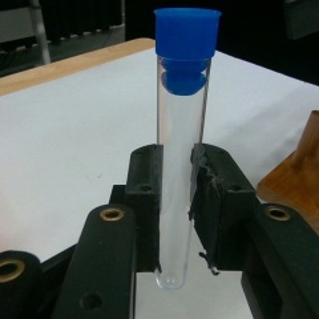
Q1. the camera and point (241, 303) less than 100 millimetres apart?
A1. No.

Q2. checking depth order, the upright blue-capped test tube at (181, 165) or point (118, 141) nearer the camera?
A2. upright blue-capped test tube at (181, 165)

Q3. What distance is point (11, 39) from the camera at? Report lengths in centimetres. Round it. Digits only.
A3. 156

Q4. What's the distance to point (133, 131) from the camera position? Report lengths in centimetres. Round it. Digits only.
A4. 32

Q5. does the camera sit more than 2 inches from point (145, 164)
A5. Yes.

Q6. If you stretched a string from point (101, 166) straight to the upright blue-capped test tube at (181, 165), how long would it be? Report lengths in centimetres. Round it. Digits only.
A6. 21

